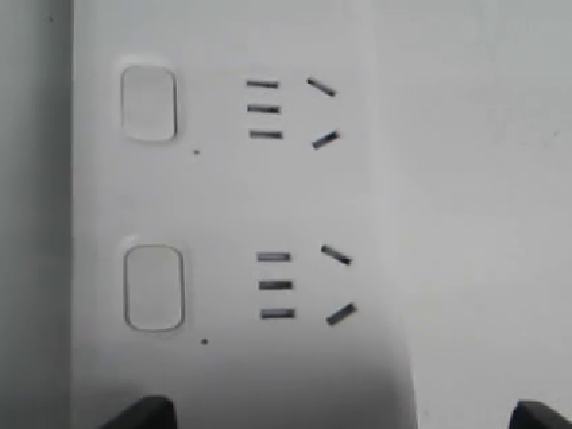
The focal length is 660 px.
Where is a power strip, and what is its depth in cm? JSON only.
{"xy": [231, 290], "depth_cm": 13.7}
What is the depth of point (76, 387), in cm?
12.5
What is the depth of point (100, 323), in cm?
12.9
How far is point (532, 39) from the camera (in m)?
0.211
